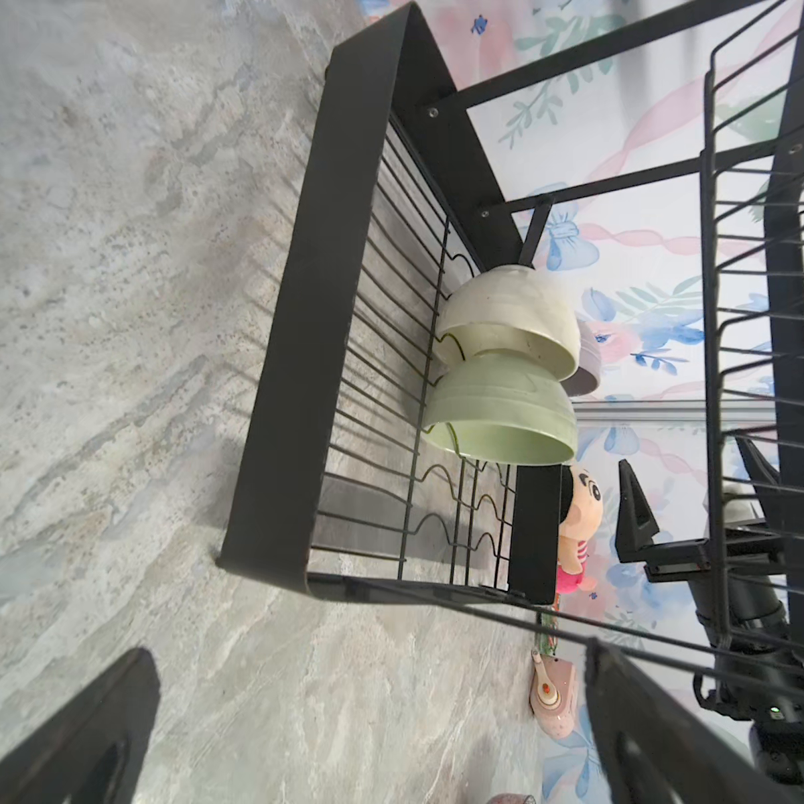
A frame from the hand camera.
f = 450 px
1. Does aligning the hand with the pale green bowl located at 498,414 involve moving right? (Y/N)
Y
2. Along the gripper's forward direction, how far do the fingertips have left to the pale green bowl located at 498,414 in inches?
8 inches
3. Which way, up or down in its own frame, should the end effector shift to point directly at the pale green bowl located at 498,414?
down
